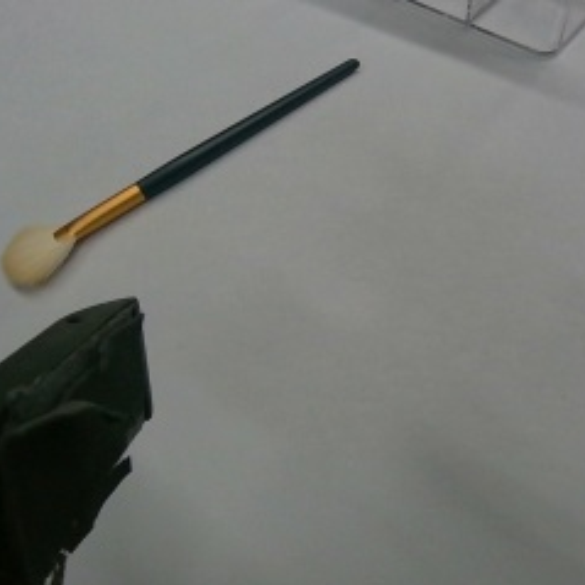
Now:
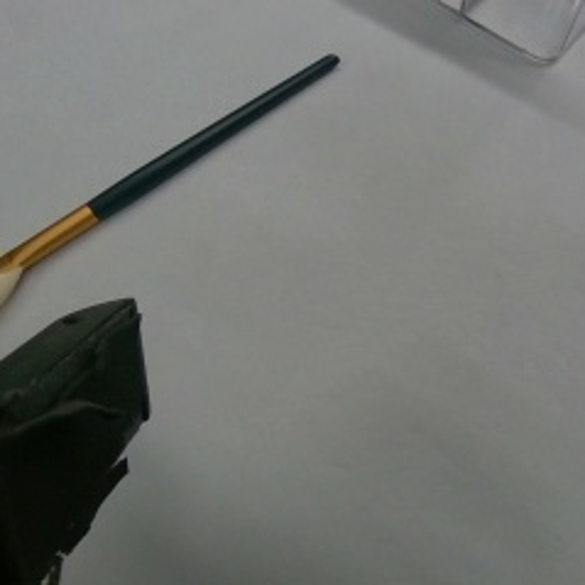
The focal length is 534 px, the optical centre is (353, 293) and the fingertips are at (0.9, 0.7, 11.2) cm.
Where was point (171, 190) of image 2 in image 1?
[210, 172]
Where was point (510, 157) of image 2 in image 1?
[518, 133]
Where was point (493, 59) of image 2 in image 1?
[498, 57]
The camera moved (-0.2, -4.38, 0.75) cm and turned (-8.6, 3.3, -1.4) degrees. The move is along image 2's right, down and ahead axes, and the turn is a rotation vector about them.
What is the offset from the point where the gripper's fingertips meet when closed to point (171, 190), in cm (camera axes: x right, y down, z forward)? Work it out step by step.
Same point in image 1: (210, 172)
Lens distortion: small
Corrected for the turn = (210, 172) rotated by (8.6, -3.3, 1.4) degrees = (173, 77)
Disparity in y = 77 - 190 = -113 px
Pixels from centre = 77 - 293 = -216 px
Depth = (focal length × move down - pixels from centre × move ahead) / disparity = (534 × (-4.38) - (-216) × 0.75) / (-113) = (-2338.92 - (-162)) / (-113) = -2176.92 / (-113) = 19.3 cm
Right of the camera = (x - centre x) × depth / focal length = (171 - 353) × 19.3 / 534 = -6.6 cm
Down from the camera = (y - centre y) × depth / focal length = (190 - 293) × 19.3 / 534 = -3.7 cm
From the fingertips = (right, down, depth) - fingertips = (-6.6, -3.7, 19.3) - (0.9, 0.7, 11.2) = (-7.5, -4.4, 8.1) cm
If I closed now, would that point be between the fingertips? no
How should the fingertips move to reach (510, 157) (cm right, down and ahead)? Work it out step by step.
Same point in image 1: (518, 133)
Lens distortion: small
Corrected for the turn = (518, 133) rotated by (8.6, -3.3, 1.4) degrees = (498, 48)
Disparity in y = 48 - 157 = -109 px
Pixels from centre = 48 - 293 = -245 px
Depth = (focal length × move down - pixels from centre × move ahead) / disparity = (534 × (-4.38) - (-245) × 0.75) / (-109) = (-2338.92 - (-183.75)) / (-109) = -2155.17 / (-109) = 19.8 cm
Right of the camera = (x - centre x) × depth / focal length = (510 - 353) × 19.8 / 534 = 5.8 cm
Down from the camera = (y - centre y) × depth / focal length = (157 - 293) × 19.8 / 534 = -5.0 cm
From the fingertips = (right, down, depth) - fingertips = (5.8, -5.0, 19.8) - (0.9, 0.7, 11.2) = (4.9, -5.7, 8.6) cm
If I closed now, would that point be between the fingertips? no
